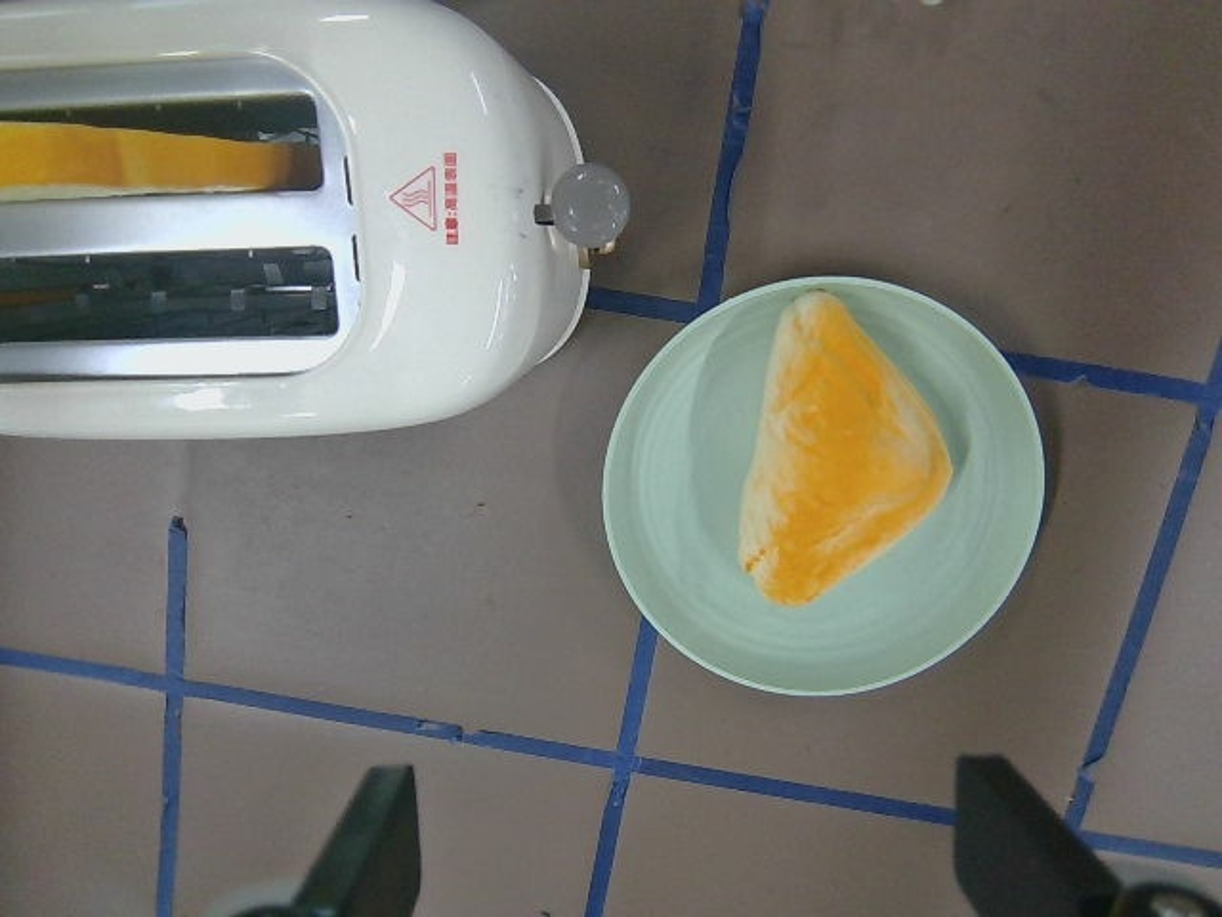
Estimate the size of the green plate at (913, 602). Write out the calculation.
Physical size ≈ 20.1 cm
Edge pixels: (604, 486), (1043, 486)
Size in the image = 1043 - 604 = 439 px
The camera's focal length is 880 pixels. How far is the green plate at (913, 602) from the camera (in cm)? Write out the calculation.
Depth = focal length · physical size / size in the image = 880 · 20.1 / 439 = 40.3 cm
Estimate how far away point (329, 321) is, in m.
0.286
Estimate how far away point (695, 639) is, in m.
0.434
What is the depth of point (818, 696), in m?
0.453
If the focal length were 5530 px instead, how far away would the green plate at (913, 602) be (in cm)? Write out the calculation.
Depth = focal length · physical size / size in the image = 5530 · 20.1 / 439 = 253.2 cm
